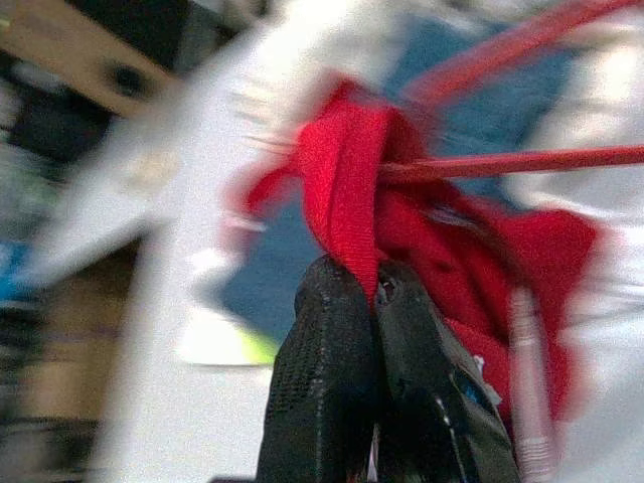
Give an estimate of the distance between the red garment @ <342, 191> and the spot at pixel <457, 284>. In centimeters, please. approx. 4.6 cm
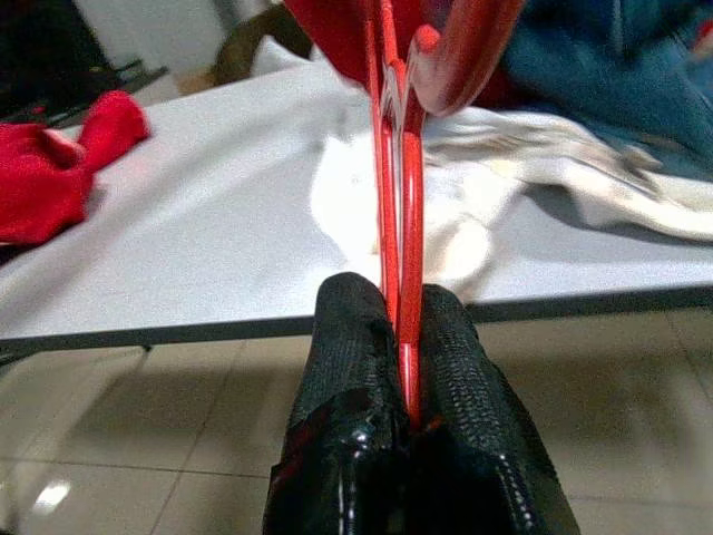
Give an estimate of the distance between the spot at pixel <121, 142> and the spot at pixel <393, 354>. In centimeters, please. approx. 74.8 cm
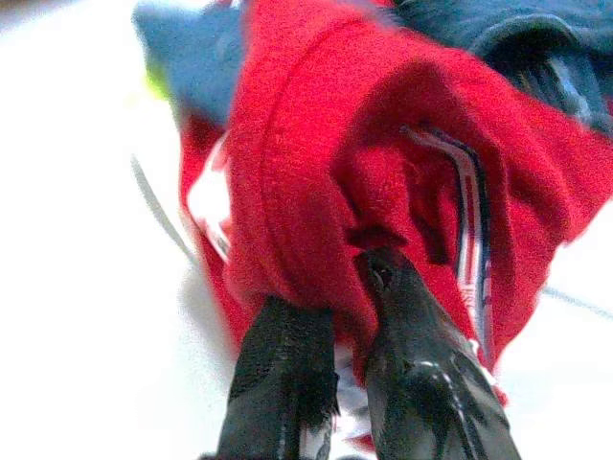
Give an estimate of the distance between the spot at pixel <358, 356> and the red garment @ <316, 163>. In centimeters, please. approx. 3.7 cm
